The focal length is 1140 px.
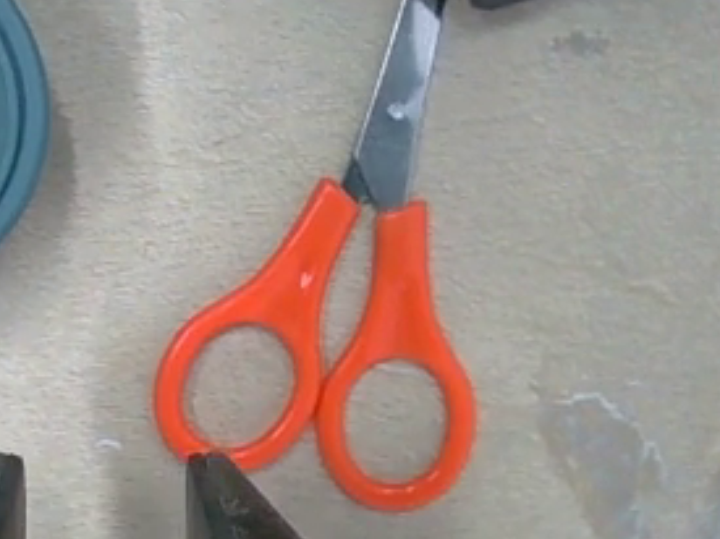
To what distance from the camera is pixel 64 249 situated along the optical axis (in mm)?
168

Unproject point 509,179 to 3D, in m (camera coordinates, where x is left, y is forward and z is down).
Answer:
(-0.021, 0.177, -0.013)

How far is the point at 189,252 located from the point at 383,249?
2.9cm

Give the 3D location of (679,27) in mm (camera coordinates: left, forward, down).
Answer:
(-44, 178, -34)

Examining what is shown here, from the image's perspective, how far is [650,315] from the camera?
183 mm

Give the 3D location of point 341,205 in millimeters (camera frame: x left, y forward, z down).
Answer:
(3, 172, -9)

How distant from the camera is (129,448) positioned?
17.3 cm

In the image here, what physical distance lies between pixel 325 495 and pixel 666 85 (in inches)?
3.08

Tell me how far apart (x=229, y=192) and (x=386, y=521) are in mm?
57

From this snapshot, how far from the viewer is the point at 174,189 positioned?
0.170 m

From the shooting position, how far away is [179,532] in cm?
17.6

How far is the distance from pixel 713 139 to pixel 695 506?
0.182 ft

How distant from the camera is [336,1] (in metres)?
0.171

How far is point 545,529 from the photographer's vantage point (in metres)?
0.184

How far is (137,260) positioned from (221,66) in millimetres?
31

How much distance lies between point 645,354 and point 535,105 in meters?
0.041

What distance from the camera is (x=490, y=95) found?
175 millimetres

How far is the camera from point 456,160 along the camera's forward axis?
176mm
